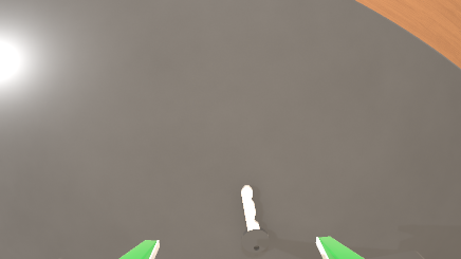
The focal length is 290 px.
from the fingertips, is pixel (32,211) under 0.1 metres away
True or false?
False
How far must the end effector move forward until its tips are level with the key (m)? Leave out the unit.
0.037
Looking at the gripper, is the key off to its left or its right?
right
